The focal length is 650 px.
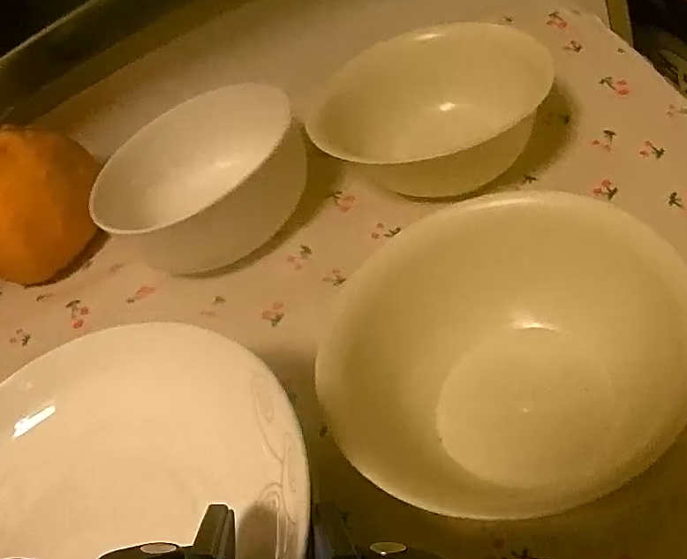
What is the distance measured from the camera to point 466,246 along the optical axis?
220 millimetres

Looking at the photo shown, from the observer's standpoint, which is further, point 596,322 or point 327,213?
point 327,213

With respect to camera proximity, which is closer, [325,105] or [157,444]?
[157,444]

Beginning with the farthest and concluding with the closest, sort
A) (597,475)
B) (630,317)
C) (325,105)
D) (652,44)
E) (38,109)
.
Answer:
(652,44) → (38,109) → (325,105) → (630,317) → (597,475)

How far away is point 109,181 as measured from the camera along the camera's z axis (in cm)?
32.4

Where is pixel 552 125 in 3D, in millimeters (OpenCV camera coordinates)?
(100, -75, 299)

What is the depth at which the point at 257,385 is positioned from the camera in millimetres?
160

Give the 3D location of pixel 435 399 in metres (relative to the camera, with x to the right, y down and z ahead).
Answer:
(0.032, 0.040, 0.220)

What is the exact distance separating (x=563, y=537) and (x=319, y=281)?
0.494ft

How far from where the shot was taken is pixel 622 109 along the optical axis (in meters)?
0.286

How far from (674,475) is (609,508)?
0.022 meters

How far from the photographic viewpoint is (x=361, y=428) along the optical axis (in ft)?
0.601

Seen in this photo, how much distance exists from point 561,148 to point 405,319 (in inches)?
5.03

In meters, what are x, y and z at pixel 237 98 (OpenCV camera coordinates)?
(-0.053, -0.095, 0.332)

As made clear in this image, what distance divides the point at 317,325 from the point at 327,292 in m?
0.017

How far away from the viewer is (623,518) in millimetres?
170

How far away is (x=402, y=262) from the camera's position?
217 mm

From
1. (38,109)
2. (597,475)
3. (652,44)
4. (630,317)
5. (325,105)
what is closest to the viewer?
(597,475)

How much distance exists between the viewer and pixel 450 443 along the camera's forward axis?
0.682ft

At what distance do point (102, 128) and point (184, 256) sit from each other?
0.173m

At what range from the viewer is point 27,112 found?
39.3cm

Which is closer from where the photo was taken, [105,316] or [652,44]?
[105,316]

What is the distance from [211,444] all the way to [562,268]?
0.414 feet
